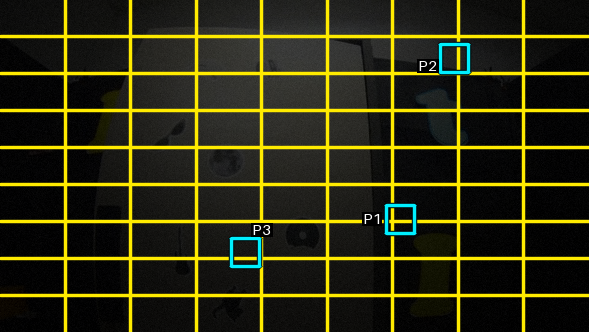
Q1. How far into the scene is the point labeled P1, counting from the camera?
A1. Approx. 879 mm.

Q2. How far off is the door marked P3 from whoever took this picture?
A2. Approx. 349 mm.

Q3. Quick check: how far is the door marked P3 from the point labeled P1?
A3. Approx. 667 mm.

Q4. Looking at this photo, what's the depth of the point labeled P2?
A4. Approx. 1171 mm.

